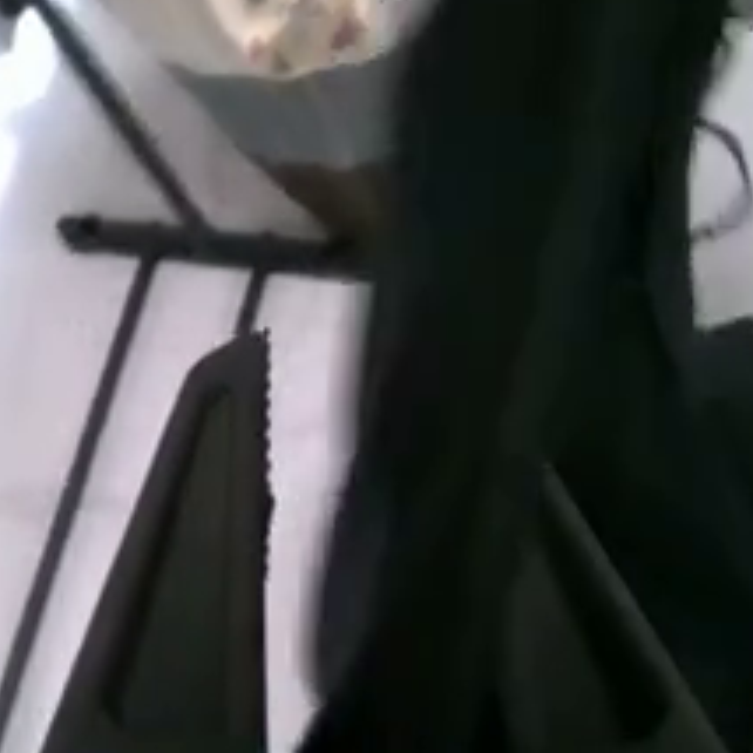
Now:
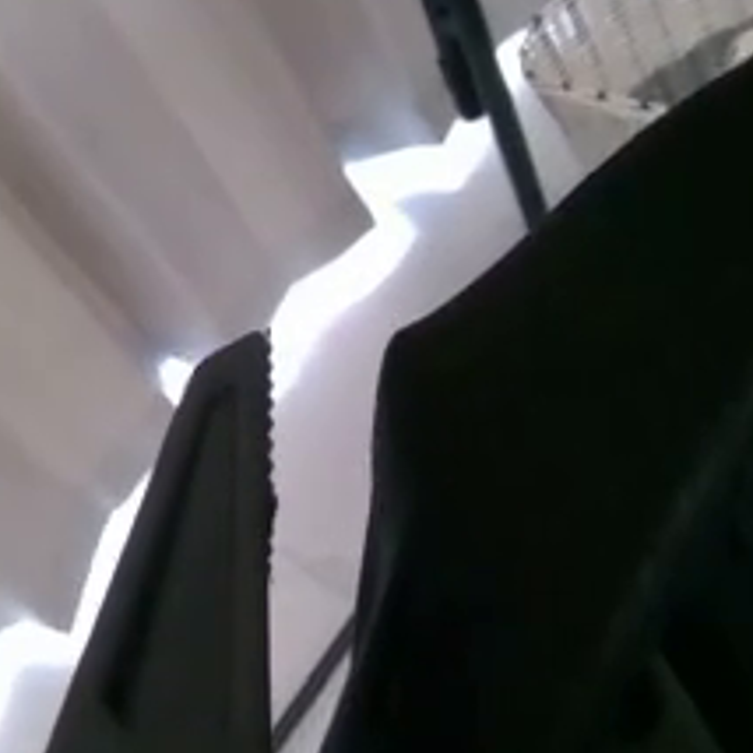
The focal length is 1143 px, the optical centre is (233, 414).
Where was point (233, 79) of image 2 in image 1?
out of view
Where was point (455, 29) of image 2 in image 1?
out of view
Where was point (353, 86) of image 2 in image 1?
out of view
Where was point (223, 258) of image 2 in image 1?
out of view
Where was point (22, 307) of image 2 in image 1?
out of view
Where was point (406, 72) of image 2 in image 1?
out of view
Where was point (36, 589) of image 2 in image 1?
out of view
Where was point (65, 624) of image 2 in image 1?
out of view
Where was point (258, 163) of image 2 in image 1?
out of view
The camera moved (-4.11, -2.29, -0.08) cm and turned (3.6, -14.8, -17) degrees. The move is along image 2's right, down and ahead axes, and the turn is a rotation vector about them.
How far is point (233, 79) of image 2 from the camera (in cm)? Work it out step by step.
In image 1: out of view, so can't triangulate
Depth by eye ≈ 126.9 cm
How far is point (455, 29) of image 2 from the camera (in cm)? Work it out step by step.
In image 1: out of view, so can't triangulate
Depth by eye ≈ 87.0 cm
